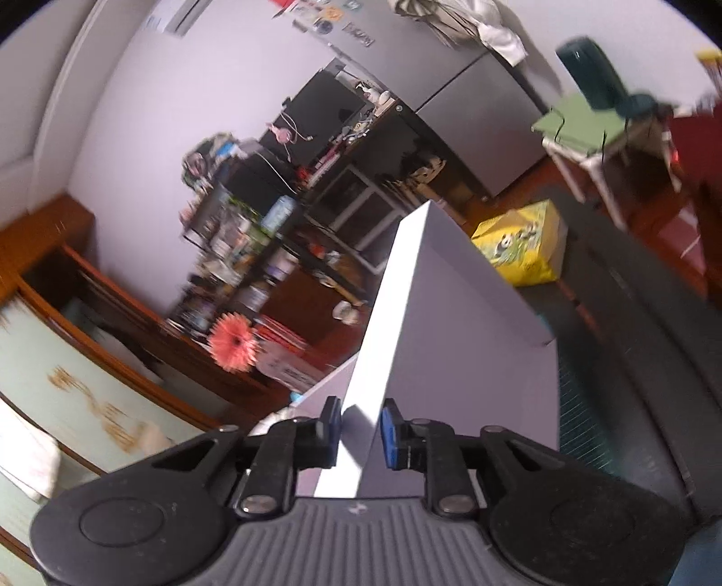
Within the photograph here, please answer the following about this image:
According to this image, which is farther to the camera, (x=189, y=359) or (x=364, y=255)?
(x=189, y=359)

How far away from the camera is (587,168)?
70.6cm

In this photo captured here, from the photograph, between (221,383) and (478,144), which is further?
(221,383)

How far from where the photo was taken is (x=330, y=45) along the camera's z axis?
1.22 metres

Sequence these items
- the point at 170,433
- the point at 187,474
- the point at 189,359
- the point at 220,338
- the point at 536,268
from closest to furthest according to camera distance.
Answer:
the point at 187,474
the point at 536,268
the point at 220,338
the point at 170,433
the point at 189,359

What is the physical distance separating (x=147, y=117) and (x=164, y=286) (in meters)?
1.46

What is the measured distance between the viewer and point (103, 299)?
2471 mm

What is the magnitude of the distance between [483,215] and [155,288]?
2.68 meters

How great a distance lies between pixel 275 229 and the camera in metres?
1.71

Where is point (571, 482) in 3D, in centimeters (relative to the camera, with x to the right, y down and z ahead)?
(4.7, 3.4, 5.7)

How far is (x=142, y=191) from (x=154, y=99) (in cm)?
74.1

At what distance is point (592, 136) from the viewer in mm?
663

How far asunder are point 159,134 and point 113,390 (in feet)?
5.90

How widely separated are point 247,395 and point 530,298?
2992mm

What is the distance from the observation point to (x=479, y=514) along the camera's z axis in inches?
2.18

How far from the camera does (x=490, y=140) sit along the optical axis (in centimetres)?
134.7

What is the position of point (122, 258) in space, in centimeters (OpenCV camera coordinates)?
(-212.3, -61.7, 243.1)

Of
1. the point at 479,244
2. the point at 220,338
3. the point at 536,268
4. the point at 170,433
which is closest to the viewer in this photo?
the point at 536,268

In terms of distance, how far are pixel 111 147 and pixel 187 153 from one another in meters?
0.78

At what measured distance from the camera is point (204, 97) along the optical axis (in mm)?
1649

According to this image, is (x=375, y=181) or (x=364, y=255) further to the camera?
(x=364, y=255)

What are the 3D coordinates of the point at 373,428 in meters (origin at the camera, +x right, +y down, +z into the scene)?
(0.006, 0.040, 0.129)

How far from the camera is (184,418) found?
2.01 metres
